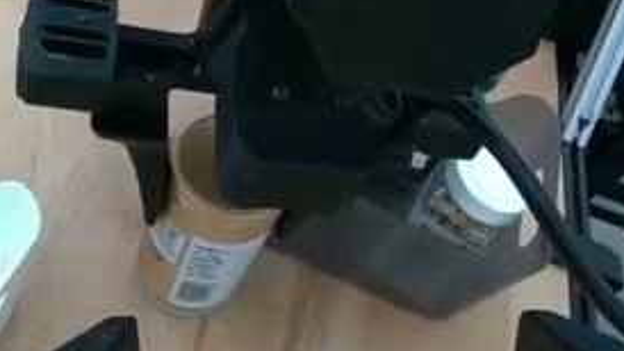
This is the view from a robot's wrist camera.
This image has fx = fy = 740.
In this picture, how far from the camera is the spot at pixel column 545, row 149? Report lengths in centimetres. 46.7 cm
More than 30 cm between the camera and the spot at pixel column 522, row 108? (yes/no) yes
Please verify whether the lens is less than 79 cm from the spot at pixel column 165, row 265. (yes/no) yes
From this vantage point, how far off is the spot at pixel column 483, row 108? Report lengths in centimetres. 29.0 cm
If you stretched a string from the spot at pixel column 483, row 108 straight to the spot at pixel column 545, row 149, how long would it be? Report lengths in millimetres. 193 mm
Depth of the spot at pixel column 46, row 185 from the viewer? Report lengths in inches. 16.1 in
